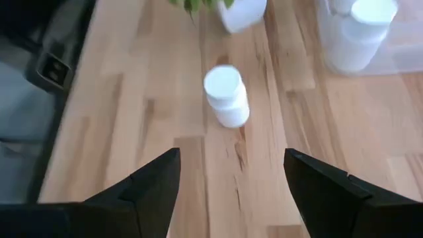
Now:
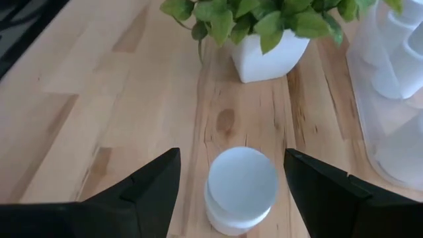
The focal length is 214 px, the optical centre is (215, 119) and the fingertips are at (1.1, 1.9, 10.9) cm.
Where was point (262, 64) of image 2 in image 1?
[239, 15]
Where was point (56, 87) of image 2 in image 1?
[109, 70]
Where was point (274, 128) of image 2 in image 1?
[256, 59]
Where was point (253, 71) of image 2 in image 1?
[233, 22]
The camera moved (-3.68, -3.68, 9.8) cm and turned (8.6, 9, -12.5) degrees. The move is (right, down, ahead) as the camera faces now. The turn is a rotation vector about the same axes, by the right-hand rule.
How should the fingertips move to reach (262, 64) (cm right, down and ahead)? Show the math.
In image 1: (239, 15)
Lens distortion: small
Corrected for the turn = (239, 15) rotated by (-8.6, -9, 12.5) degrees = (222, 57)
Parallax in x = 222 - 262 = -40 px
Pixels from centre = 222 - 215 = 7 px
Depth = (focal length × move right - pixels from centre × move ahead) / parallax = (214 × (-3.68) - 7 × 9.8) / (-40) = (-787.52 - 68.6) / (-40) = -856.12 / (-40) = 21.4 cm
Right of the camera = (x - centre x) × depth / focal length = (262 - 215) × 21.4 / 214 = 4.7 cm
Down from the camera = (y - centre y) × depth / focal length = (64 - 119) × 21.4 / 214 = -5.5 cm
From the fingertips = (right, down, depth) - fingertips = (4.7, -5.5, 21.4) - (1.1, 1.9, 10.9) = (3.6, -7.4, 10.5) cm
Would the fingertips close on that exact spot? no
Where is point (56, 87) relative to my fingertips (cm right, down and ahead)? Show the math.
In image 1: (109, 70)
Lens distortion: small, but the parallax is too slight for a reliable depth
Estimated depth ≈ 24.2 cm
Right of the camera ≈ -18.3 cm
Down from the camera ≈ -3.7 cm
From the fingertips = (right, down, depth) - fingertips = (-18.3, -3.7, 24.2) - (1.1, 1.9, 10.9) = (-19.4, -5.6, 13.3) cm
Would the fingertips close on that exact spot? no
